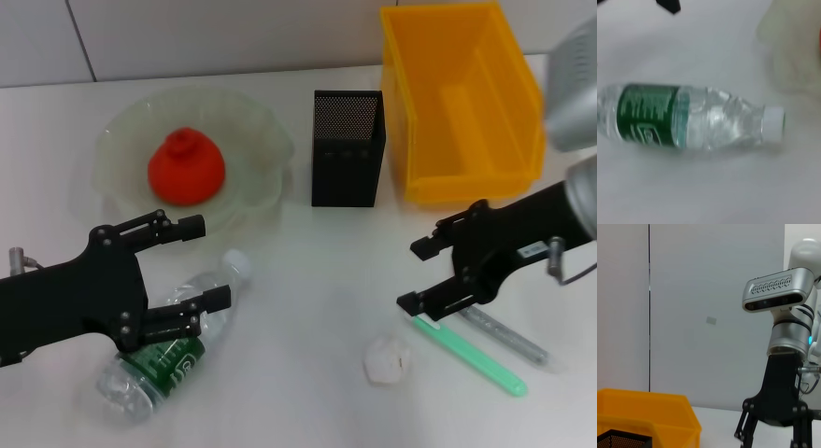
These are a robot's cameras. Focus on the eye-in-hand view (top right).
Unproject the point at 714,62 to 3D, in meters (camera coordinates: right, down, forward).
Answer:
(0.007, -0.059, 0.451)

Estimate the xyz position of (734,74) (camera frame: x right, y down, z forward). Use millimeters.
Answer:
(29, -43, 431)

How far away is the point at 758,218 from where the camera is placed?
1.024 feet

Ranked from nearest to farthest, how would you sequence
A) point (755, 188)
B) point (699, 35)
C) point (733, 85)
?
point (755, 188) → point (733, 85) → point (699, 35)

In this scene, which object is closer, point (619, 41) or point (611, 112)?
point (611, 112)

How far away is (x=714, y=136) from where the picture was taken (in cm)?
33.6

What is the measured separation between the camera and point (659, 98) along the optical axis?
0.342 metres

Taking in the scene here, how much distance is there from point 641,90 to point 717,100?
0.073 metres

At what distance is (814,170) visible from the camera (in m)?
0.333

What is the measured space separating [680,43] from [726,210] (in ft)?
0.791

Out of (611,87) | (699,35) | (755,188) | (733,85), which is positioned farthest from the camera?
(699,35)

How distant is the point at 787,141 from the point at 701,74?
0.137 metres

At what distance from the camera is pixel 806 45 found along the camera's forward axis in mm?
428

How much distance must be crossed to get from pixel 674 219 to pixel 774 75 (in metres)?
0.192

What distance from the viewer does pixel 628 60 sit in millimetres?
481

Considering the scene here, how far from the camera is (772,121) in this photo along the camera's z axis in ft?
1.067

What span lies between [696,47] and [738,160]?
18.0cm

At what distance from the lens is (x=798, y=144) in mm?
353

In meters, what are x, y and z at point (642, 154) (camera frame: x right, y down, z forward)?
(-0.065, 0.042, 0.377)

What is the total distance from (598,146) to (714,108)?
13.8cm

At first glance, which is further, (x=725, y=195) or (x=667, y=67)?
(x=667, y=67)

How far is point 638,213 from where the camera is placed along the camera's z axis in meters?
0.335
